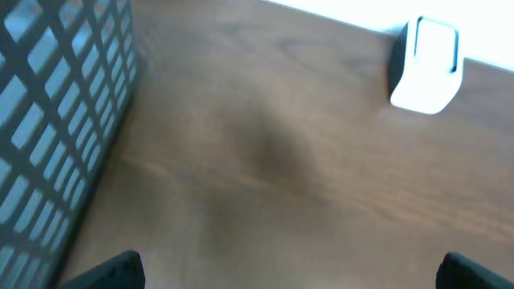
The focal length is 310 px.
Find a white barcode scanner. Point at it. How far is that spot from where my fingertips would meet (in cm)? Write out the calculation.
Where the fingertips would meet: at (285, 270), depth ≈ 9.5 cm
White barcode scanner: at (424, 66), depth ≈ 43.8 cm
Forward = object depth - fingertip depth = 43.8 - 9.5 = 34.3 cm
Right of the fingertips ≈ 19.4 cm
Down from the fingertips ≈ -16.8 cm
Total distance = sqrt(forward^2 + right^2 + down^2) = sqrt(34.3^2 + 19.4^2 + (-16.8)^2) = 42.8 cm
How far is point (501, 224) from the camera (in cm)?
42.9
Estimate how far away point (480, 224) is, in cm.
42.1
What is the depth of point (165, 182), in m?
0.35
